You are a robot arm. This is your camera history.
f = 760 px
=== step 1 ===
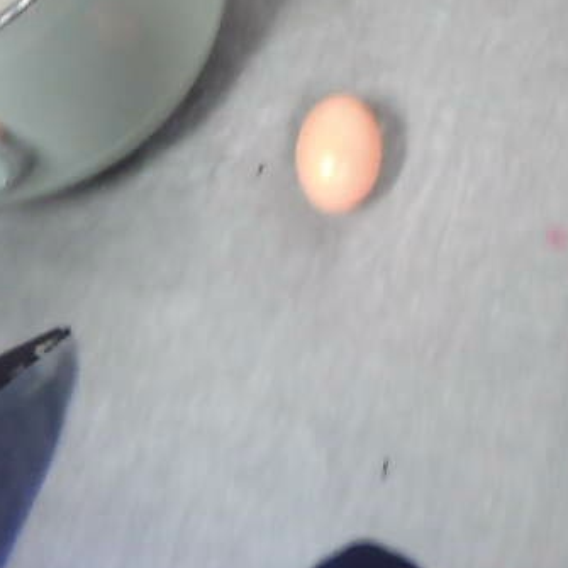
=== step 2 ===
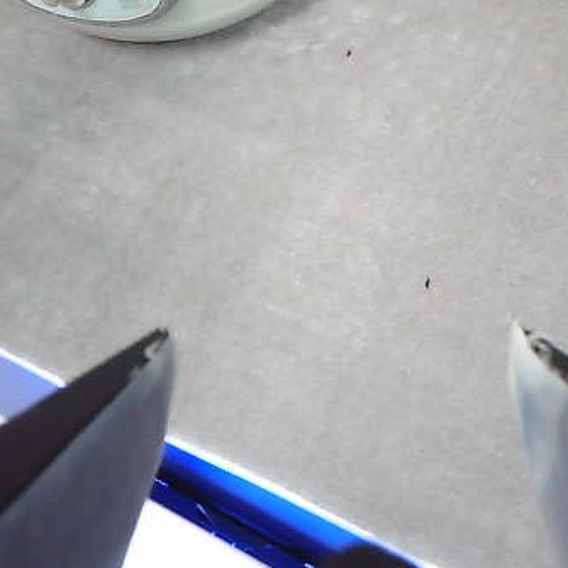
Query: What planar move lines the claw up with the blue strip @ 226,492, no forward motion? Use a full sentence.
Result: The horizontal and vertical correction to target the blue strip @ 226,492 is 6.4 centimeters left and 20.3 centimeters down.
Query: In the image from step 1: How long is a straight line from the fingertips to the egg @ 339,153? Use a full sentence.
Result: From the end effector fingertips to the egg @ 339,153 it is 23.4 centimeters.
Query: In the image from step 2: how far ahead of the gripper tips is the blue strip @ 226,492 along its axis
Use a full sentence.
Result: Depth-wise, along the approach, the blue strip @ 226,492 lies in front of the fingers by 19.0 centimeters.
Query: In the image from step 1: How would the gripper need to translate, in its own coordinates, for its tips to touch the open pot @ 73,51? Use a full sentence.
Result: The arm brings its fingertips to the open pot @ 73,51 by translating the gripper 12.1 centimeters left, 1.3 centimeters up and 21.8 centimeters forward.
